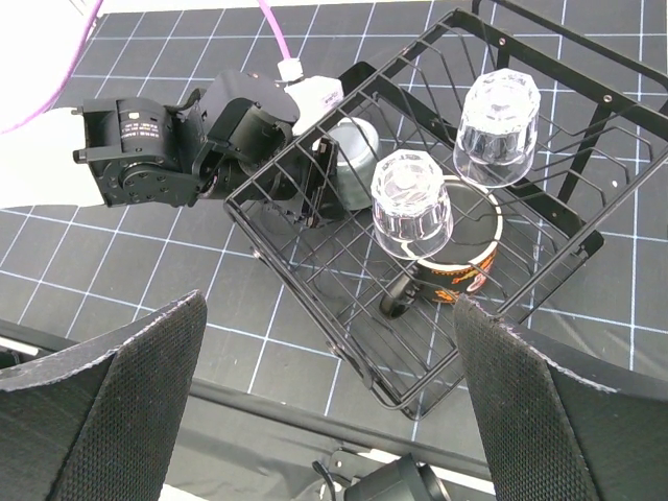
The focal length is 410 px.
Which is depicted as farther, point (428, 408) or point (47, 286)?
point (47, 286)

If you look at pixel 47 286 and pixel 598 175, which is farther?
pixel 47 286

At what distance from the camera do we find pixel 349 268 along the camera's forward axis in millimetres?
548

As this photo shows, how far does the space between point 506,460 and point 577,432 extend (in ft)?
0.120

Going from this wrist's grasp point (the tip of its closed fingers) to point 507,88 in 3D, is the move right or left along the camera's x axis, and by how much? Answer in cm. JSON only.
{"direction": "right", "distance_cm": 12.2}

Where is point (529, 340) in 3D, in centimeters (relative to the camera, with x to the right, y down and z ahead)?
(4.6, 2.2, 9.7)

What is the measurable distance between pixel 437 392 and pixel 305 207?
0.847 ft

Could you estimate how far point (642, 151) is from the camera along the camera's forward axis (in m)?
0.516

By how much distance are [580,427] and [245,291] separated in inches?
20.78

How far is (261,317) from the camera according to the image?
1.809 feet

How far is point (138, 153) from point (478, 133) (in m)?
0.250

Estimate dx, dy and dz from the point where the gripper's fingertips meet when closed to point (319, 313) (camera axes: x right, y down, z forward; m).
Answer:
(-0.008, 0.026, 0.135)

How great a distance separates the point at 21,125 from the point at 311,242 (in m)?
0.351

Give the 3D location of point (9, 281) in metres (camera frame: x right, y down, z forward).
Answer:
(-0.550, 0.052, 0.682)

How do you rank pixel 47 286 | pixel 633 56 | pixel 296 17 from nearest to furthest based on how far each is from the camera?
pixel 633 56 → pixel 47 286 → pixel 296 17

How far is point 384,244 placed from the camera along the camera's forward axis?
32.6 centimetres

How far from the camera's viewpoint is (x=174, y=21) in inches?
33.75

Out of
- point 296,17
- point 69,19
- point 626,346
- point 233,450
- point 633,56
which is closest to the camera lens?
point 626,346

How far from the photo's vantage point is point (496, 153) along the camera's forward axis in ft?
0.989

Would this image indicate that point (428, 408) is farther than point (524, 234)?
No

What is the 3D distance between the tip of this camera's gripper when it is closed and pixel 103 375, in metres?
0.080

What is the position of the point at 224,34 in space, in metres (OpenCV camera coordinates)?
(-0.219, -0.425, 0.801)

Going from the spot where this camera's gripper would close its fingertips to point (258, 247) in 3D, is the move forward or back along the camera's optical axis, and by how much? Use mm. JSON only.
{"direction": "forward", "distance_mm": 162}

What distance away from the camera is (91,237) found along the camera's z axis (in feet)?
2.219

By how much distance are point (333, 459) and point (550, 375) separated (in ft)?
1.413

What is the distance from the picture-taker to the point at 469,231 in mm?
373

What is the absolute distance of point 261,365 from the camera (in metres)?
0.526
